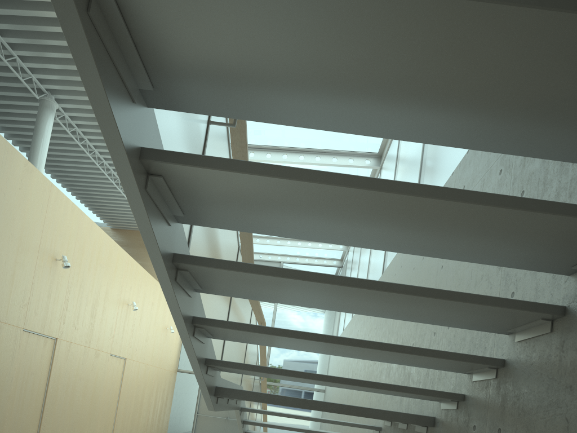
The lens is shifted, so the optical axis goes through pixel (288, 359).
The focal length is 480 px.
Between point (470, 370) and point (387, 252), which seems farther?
point (387, 252)

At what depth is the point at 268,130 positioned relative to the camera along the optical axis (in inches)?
317

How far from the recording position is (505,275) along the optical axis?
2.42m

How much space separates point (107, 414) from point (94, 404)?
0.87 m

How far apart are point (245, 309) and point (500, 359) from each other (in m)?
2.71

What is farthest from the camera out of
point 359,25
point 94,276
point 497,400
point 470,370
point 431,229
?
point 94,276

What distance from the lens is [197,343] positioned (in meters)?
2.51

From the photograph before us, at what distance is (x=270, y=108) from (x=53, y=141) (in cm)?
821

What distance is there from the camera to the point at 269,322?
15.3 meters

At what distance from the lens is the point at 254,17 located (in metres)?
1.01

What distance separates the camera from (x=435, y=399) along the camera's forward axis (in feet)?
9.77

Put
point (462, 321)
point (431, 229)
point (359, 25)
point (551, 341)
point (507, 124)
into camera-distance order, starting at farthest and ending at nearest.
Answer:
point (462, 321)
point (551, 341)
point (431, 229)
point (507, 124)
point (359, 25)

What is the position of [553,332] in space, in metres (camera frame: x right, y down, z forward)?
(1.04, -0.11, 1.88)

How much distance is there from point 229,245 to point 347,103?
202 centimetres

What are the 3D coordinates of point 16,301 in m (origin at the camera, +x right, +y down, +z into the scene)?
(-3.53, -0.76, 6.21)

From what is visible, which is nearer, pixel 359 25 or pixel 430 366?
pixel 359 25

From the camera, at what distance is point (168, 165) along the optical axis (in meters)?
1.39

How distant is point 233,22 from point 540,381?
1662 mm

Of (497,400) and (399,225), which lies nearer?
(399,225)

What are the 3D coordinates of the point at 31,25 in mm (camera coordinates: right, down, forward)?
(-2844, -3701, 5305)

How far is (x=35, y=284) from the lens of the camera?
21.6ft

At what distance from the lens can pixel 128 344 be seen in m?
10.5

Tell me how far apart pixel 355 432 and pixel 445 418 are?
13.1 feet
